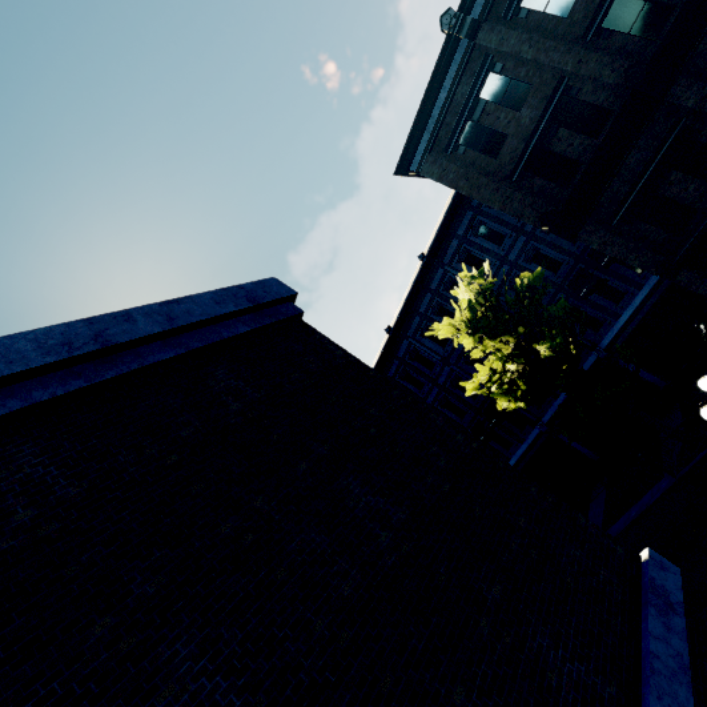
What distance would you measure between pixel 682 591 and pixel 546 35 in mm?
17740

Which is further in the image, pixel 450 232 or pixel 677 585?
pixel 450 232

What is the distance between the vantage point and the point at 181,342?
18.8 feet

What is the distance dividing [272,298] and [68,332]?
10.3 feet

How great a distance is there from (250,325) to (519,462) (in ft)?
73.1

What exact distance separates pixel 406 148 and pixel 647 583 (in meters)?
17.7

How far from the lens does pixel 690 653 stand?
15.6 ft

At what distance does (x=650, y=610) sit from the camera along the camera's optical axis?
4.90 metres

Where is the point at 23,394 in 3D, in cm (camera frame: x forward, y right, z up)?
(422, -336, -41)

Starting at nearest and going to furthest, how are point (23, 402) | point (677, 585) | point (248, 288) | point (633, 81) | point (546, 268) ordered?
point (23, 402), point (677, 585), point (248, 288), point (633, 81), point (546, 268)

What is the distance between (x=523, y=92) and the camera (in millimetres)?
16107

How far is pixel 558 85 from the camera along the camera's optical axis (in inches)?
600

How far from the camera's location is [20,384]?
4305mm

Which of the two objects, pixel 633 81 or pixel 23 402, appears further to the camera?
pixel 633 81

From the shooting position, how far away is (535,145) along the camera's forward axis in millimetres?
16418

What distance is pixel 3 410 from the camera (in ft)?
13.1

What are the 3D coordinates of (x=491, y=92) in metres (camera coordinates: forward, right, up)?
(16.66, 5.48, 10.43)

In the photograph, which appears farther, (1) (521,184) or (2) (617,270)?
(2) (617,270)

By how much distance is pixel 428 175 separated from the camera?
18.6 m

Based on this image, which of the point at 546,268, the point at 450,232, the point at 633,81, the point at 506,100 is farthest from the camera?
the point at 450,232

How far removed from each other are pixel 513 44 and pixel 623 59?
377 centimetres

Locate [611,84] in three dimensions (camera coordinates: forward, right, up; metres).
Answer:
(14.64, 8.90, 9.35)

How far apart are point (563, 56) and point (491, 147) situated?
363cm
